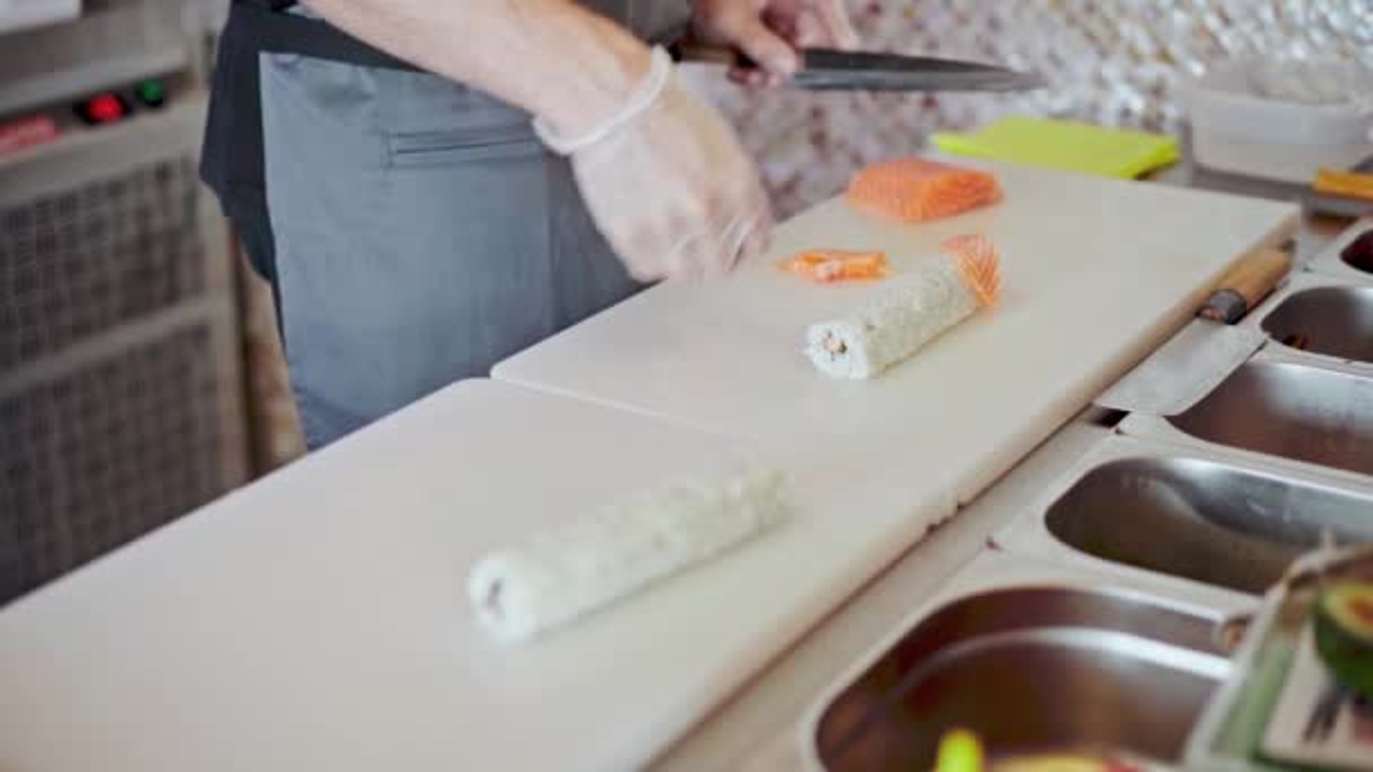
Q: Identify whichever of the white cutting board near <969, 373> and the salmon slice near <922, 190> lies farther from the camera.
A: the salmon slice
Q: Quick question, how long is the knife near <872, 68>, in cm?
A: 29.8 centimetres
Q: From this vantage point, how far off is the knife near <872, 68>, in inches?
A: 84.4 inches
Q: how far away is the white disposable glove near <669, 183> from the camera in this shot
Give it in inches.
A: 73.5 inches
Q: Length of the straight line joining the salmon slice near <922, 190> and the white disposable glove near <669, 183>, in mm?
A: 431 millimetres
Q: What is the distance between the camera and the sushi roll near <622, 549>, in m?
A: 1.616 metres
